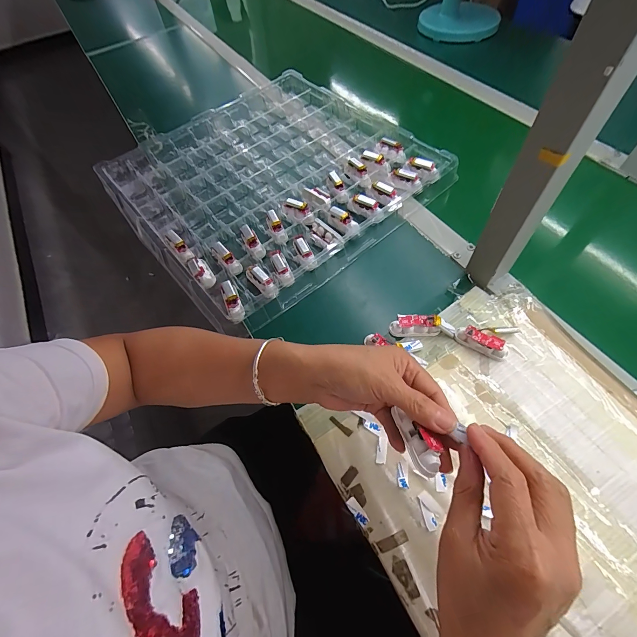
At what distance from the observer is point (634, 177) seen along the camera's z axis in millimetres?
512

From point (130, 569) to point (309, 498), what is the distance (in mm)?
378

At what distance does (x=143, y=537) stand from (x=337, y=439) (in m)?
0.19

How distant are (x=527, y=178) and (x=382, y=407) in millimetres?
267

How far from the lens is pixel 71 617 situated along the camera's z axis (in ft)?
0.58

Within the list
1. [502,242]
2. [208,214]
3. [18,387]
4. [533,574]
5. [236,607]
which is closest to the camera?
[533,574]

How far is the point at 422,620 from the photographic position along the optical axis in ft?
0.88

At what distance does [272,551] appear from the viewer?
0.38 m

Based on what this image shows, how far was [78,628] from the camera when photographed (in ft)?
0.57

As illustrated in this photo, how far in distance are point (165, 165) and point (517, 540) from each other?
2.321 feet

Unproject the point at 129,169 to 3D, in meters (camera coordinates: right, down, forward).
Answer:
(-0.353, -0.279, 0.611)

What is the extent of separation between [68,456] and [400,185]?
1.774ft

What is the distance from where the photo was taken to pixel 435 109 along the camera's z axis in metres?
1.01

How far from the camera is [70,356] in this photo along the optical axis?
0.27 meters

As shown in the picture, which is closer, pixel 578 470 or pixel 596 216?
pixel 578 470

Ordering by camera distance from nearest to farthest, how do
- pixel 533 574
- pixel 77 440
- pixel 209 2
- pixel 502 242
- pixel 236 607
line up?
pixel 533 574, pixel 77 440, pixel 236 607, pixel 502 242, pixel 209 2

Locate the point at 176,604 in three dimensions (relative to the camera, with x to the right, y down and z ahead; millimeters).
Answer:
(-102, 206, 231)

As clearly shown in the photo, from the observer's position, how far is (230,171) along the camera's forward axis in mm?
592

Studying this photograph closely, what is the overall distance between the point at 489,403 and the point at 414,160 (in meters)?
0.40

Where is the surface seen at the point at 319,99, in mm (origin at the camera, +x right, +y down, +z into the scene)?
(3, -460, 681)

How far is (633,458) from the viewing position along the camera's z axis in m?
0.32

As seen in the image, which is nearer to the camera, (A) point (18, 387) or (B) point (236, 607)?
(A) point (18, 387)

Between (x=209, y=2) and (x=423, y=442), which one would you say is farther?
(x=209, y=2)
